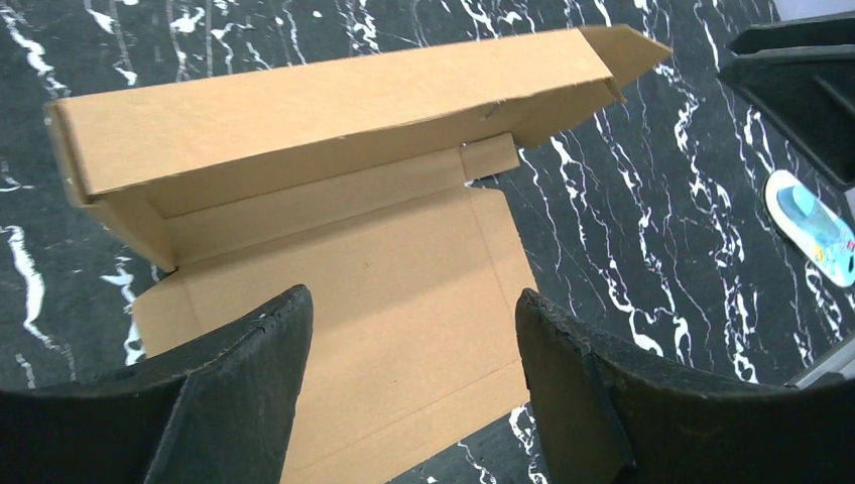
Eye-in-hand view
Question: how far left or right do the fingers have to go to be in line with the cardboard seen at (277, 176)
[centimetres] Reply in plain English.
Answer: Compared with the fingertips, the cardboard sits off to the side by 7.4 cm to the left.

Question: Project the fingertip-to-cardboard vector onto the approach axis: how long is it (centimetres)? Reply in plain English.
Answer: Along where the gripper points, the separation between its tips and the cardboard is 9.6 cm.

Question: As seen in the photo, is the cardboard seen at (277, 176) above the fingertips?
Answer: Yes.

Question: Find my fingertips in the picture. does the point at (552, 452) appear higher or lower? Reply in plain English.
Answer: In the picture, the point at (552, 452) appears lower than the fingertips.

